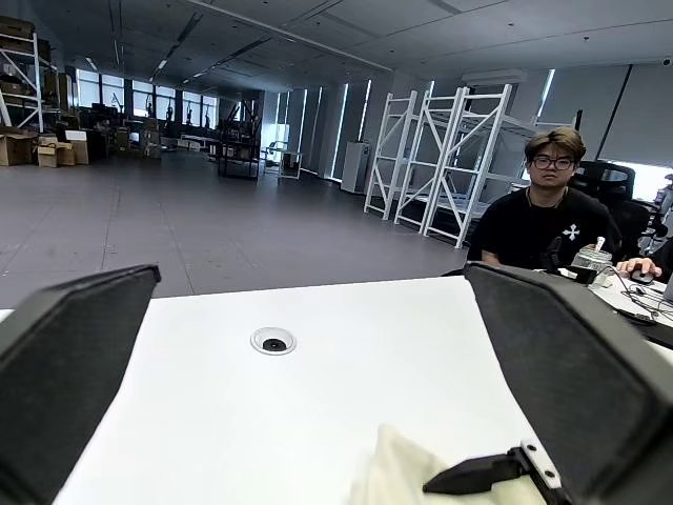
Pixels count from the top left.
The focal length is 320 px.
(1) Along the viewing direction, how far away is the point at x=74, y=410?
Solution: 6.2 cm, roughly.
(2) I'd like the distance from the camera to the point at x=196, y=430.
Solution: I'd estimate 28.8 cm.
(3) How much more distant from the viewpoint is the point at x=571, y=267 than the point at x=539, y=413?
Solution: The gap is 87.9 cm.
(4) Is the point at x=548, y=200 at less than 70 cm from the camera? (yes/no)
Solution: No
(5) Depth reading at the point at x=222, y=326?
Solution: Maybe 45.1 cm.
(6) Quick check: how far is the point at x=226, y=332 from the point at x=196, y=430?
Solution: I'd say 16.3 cm.
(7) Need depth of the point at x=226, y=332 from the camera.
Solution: 43.9 cm.
